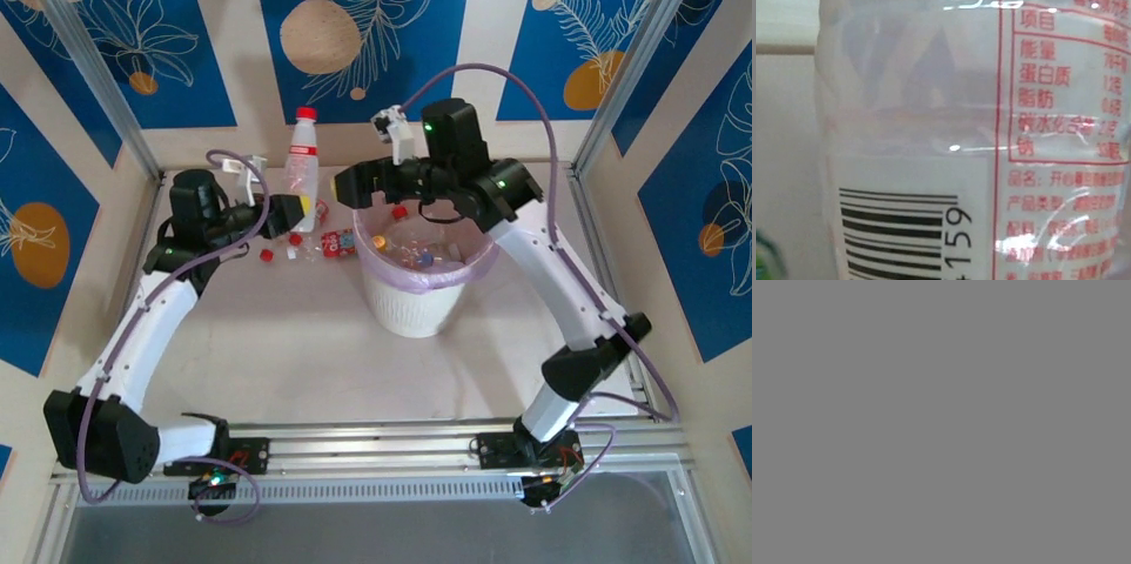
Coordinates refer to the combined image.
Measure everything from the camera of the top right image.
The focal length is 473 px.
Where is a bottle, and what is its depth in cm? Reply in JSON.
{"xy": [975, 175], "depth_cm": 5.3}
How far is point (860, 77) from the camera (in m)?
0.06
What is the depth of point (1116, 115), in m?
0.06
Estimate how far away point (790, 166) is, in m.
0.51
